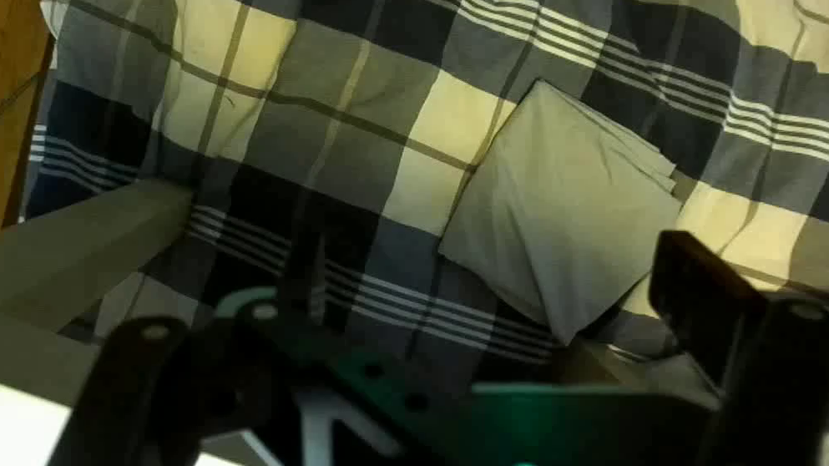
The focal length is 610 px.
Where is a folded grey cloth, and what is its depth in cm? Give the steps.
Pixel: (564, 210)
Opposite edges: (505, 301), (623, 129)
Apparent size = √((623 - 505)² + (301 - 129)²) = 209 px
True size ≈ 19.7 cm
Depth = focal length · true size / apparent size = 610 · 19.7 / 209 = 57.5 cm
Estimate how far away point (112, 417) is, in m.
0.09
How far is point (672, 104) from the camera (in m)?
0.59
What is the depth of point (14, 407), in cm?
21.7
